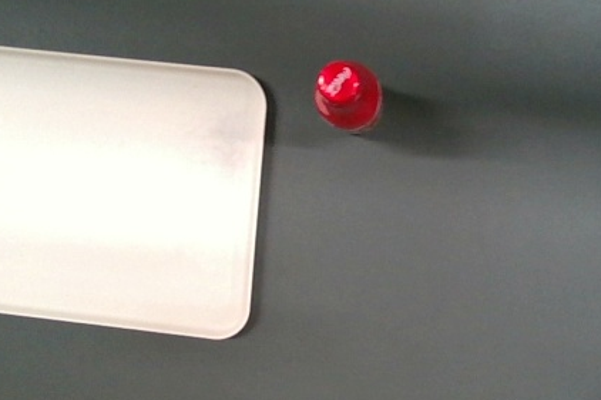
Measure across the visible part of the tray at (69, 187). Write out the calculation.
Actual size ≈ 26.8 cm
Edge pixels: (56, 318), (82, 56)
Size in the image = √((82 − 56)² + (318 − 56)²) = 263 px
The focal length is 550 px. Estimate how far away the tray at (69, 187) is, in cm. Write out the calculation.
Depth = focal length × actual size / size in the image = 550 × 26.8 / 263 = 56.0 cm
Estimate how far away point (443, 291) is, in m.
0.547
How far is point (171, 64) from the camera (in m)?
0.526
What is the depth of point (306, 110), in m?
0.530
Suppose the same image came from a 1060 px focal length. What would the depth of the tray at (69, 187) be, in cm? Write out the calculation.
Depth = focal length × actual size / size in the image = 1060 × 26.8 / 263 = 108.0 cm
